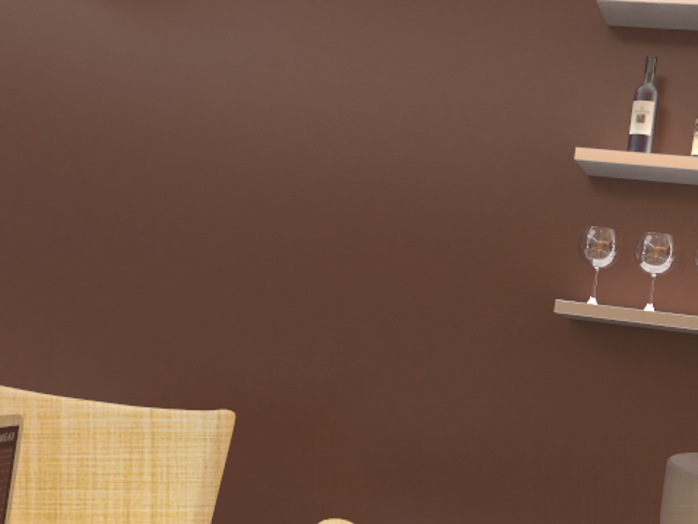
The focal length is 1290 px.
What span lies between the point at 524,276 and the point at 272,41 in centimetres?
107

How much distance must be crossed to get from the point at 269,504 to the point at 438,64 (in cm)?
142

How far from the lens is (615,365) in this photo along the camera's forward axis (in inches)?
145

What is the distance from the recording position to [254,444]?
3.92 metres

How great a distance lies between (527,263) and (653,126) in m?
0.54

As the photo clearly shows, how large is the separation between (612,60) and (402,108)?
638mm

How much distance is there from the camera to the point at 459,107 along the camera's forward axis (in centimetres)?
389

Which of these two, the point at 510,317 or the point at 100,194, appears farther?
the point at 100,194

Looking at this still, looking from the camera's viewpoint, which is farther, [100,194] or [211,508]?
[100,194]

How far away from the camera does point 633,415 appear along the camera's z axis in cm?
365

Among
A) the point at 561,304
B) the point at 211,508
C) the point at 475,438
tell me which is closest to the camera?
the point at 211,508

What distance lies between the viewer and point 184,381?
13.0 ft

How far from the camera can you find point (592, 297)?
3.61 m

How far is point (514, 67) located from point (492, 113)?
0.15m

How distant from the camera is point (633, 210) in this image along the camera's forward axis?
12.2 ft

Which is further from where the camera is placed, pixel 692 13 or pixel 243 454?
pixel 243 454

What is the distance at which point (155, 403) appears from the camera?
397cm

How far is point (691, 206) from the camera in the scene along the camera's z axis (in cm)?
366

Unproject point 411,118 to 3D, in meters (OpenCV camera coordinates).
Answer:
(0.19, -0.43, 3.92)

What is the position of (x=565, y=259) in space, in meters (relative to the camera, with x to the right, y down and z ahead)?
(0.63, -0.01, 3.76)

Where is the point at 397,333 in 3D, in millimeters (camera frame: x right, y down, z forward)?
(147, 215, 3868)

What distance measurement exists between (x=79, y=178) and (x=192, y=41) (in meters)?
0.55

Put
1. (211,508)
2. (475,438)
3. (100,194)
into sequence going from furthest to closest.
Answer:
(100,194), (475,438), (211,508)
